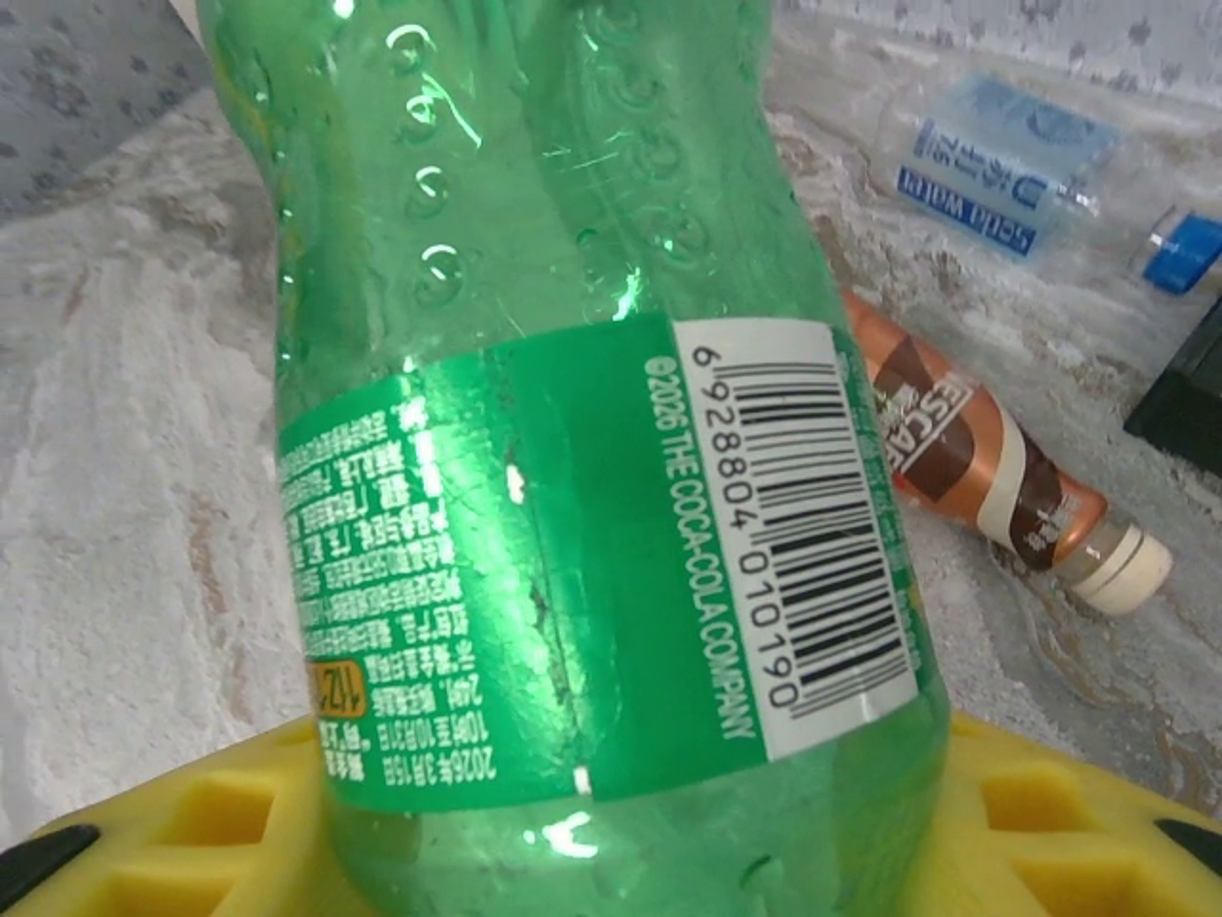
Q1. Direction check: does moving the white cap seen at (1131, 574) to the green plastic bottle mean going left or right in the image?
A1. left

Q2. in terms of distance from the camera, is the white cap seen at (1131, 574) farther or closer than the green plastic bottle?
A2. farther

